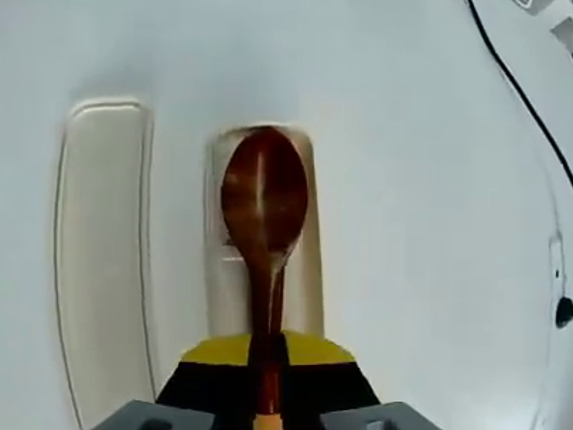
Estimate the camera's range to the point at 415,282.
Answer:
Approximately 17.6 cm.
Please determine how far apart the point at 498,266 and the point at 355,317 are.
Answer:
Approximately 14.4 cm.
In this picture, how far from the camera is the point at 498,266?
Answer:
Approximately 20.2 cm.
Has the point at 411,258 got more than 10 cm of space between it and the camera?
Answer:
Yes.
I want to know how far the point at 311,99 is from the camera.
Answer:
Approximately 17.7 cm.
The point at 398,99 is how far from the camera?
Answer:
Approximately 19.7 cm.
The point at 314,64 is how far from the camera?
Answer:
Approximately 18.3 cm.
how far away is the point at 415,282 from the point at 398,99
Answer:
Approximately 12.8 cm.
